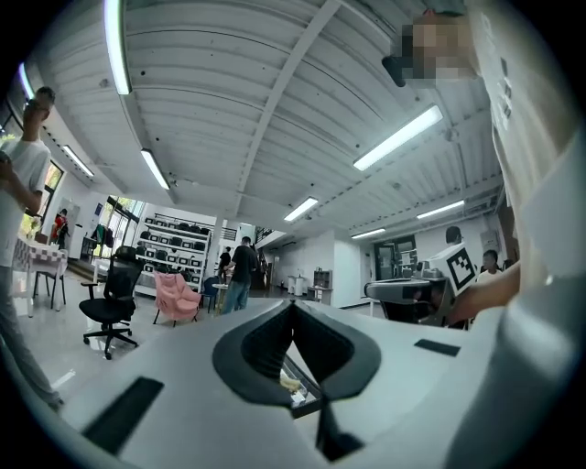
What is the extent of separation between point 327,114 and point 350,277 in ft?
15.88

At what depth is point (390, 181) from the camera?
235.0cm

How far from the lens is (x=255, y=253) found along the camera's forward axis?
265.3 centimetres

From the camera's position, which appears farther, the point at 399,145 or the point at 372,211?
the point at 372,211

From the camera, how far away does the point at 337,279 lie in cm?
442.4

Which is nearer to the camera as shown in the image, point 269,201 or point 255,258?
point 255,258

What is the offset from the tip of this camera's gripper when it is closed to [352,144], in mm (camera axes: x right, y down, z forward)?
(873, -1382, 1611)

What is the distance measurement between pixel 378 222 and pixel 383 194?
159.4 centimetres

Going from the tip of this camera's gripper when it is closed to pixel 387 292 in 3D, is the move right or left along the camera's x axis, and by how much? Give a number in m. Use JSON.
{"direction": "right", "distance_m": 0.137}

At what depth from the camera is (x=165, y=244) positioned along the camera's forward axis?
9.177 ft

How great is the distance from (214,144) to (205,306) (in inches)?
144.22

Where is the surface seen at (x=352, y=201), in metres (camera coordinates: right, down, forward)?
(1.485, -0.835, 3.207)

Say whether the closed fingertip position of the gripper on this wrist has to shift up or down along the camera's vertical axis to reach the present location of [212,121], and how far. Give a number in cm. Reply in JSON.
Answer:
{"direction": "up", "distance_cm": 159.5}

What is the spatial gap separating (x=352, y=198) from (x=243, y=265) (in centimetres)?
261.8

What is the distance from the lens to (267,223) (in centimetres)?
470.4

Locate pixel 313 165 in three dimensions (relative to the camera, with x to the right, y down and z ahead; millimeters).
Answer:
(376, -1205, 2231)

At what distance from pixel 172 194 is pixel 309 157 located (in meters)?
3.66

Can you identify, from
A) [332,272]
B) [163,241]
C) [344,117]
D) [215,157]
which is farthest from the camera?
[332,272]

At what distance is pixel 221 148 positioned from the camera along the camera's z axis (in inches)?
74.50

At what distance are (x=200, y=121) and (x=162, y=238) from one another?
9.916 ft

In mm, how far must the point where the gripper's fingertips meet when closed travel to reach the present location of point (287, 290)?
6144

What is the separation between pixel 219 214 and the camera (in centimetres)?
400.1

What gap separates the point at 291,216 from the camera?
3331 millimetres

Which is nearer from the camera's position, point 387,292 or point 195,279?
point 387,292

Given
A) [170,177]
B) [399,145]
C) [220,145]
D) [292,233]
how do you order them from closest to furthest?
1. [399,145]
2. [220,145]
3. [170,177]
4. [292,233]

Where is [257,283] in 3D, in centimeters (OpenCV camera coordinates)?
(-146.9, 210.3, 568.0)

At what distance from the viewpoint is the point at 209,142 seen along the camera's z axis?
1.75m
